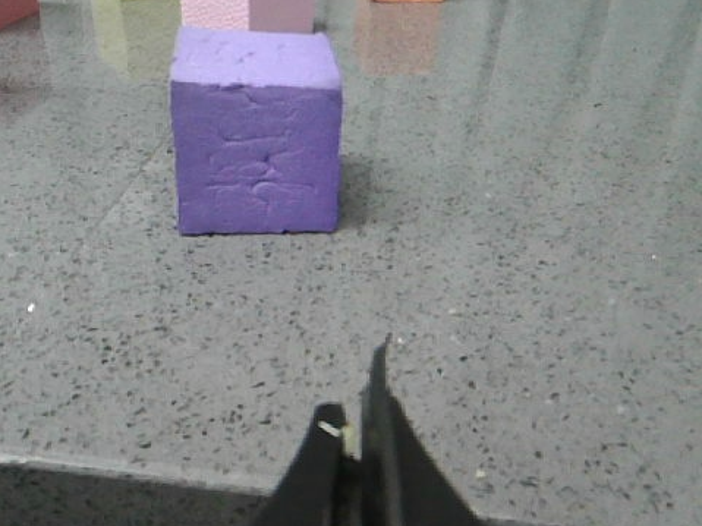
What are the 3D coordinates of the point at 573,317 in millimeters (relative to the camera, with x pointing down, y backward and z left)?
(18, -242, -74)

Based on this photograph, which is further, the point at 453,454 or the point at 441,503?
the point at 453,454

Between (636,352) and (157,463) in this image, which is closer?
(157,463)

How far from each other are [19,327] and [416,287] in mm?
128

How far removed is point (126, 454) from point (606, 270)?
0.18 m

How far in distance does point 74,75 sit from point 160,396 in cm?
26.0

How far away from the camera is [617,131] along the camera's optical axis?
379mm

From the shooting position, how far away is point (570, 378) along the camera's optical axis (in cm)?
21.6

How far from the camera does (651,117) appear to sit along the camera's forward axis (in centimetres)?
39.8

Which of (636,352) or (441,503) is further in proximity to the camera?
(636,352)

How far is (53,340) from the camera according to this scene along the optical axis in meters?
0.22

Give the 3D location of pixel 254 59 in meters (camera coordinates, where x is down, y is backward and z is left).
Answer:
(-0.074, -0.261, 0.035)

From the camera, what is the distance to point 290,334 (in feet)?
0.74

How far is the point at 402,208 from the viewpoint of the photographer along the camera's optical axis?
0.30 meters

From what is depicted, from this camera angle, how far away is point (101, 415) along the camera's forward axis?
0.630 feet

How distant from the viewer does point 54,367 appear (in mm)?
206

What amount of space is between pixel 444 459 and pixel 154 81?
290mm

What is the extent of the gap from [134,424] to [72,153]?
0.17 metres

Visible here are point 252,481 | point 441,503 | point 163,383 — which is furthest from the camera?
point 163,383

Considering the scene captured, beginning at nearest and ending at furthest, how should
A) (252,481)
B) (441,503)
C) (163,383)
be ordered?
1. (441,503)
2. (252,481)
3. (163,383)

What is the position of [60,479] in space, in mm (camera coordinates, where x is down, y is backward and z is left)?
(54, -179, 72)

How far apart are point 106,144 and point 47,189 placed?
0.05 m

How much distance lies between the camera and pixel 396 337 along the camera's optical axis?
8.93 inches
